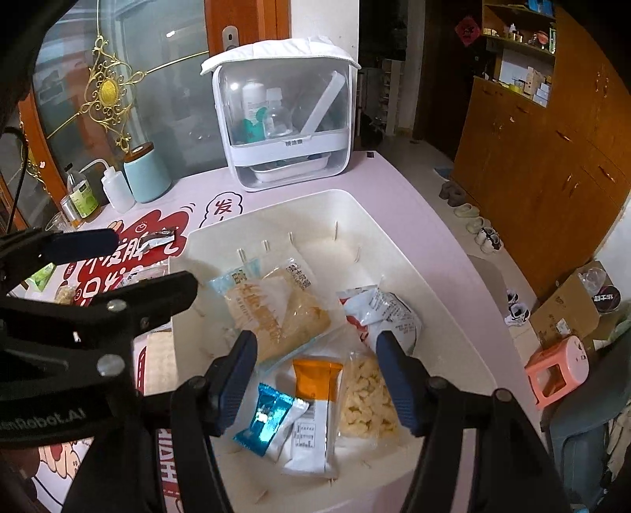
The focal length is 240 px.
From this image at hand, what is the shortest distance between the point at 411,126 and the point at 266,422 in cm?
338.3

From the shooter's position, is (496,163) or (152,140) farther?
(496,163)

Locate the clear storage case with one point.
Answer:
(288, 115)

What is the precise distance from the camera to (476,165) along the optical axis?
144.3 cm

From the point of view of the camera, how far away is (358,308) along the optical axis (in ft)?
0.77

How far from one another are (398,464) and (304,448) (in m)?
0.10

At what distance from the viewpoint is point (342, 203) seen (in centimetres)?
32.2

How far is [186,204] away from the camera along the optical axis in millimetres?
466

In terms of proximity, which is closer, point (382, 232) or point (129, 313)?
point (129, 313)

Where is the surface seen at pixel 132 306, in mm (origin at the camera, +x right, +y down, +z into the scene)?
(-62, 12, 64)

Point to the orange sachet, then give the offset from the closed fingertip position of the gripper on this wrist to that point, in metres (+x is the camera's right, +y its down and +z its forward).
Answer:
(316, 379), offset (-0.001, 0.073, 0.100)

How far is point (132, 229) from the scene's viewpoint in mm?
425

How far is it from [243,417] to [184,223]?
0.37 metres

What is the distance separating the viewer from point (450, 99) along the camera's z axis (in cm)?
181.4

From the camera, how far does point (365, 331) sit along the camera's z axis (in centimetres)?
24.0

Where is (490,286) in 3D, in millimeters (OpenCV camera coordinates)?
(613, 53, 689)

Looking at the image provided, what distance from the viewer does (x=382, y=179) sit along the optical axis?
49.9 cm

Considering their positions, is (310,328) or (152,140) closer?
(310,328)

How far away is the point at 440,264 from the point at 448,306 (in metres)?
0.07

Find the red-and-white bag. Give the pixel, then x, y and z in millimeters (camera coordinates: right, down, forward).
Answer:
(385,312), at (65, 38, 221)
